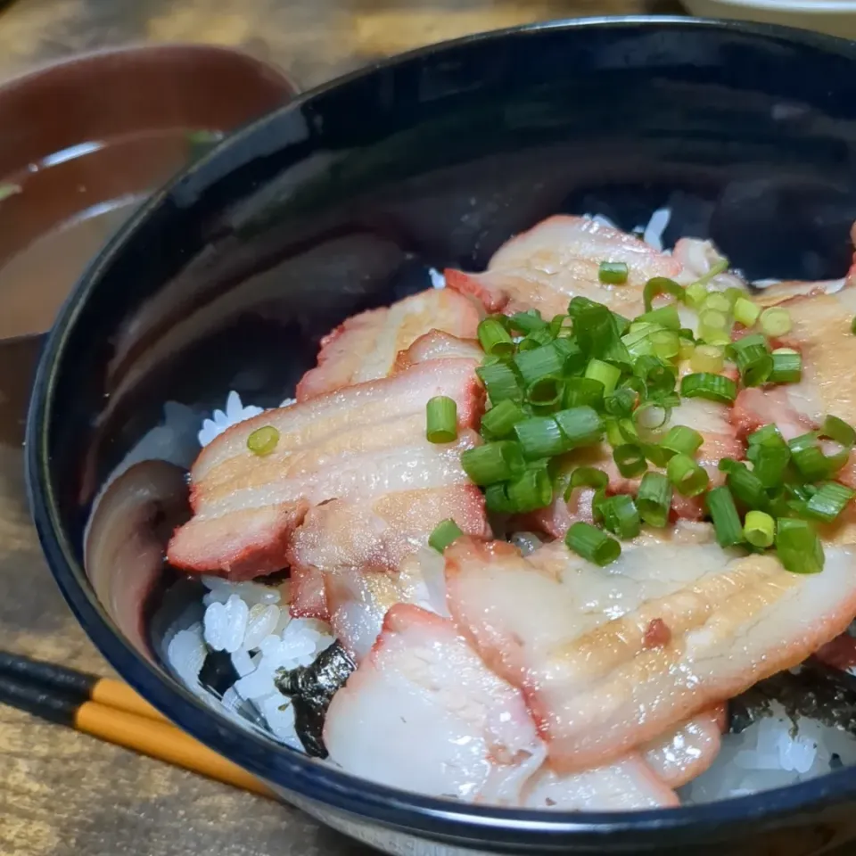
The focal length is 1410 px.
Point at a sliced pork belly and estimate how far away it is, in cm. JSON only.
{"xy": [460, 728], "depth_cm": 18.1}
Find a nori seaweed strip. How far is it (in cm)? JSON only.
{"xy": [315, 693], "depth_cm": 20.4}
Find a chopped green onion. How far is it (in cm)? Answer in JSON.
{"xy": [724, 517], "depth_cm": 19.5}
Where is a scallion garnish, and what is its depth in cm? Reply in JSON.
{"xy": [493, 462], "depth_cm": 20.3}
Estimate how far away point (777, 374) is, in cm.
21.5
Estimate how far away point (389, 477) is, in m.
0.211
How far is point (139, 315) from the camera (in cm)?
22.5
